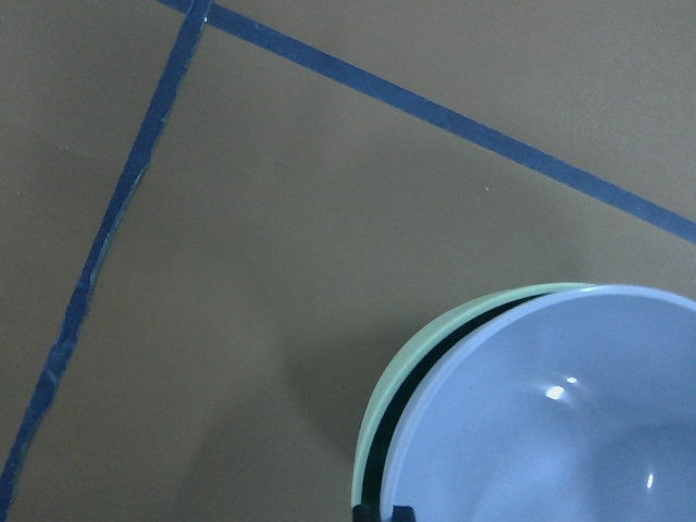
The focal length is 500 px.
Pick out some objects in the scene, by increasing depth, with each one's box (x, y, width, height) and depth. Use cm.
light green bowl: [351, 283, 241, 223]; 21.0 cm
light blue plastic bowl: [380, 286, 316, 236]; 21.1 cm

